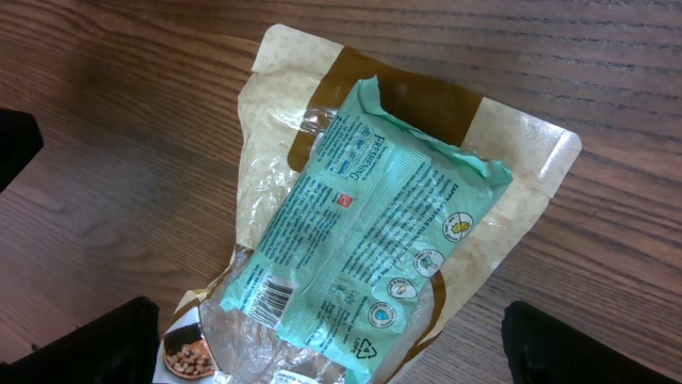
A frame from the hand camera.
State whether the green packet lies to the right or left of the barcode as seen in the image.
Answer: Right.
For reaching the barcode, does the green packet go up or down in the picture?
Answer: Down.
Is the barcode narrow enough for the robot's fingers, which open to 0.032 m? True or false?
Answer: True.
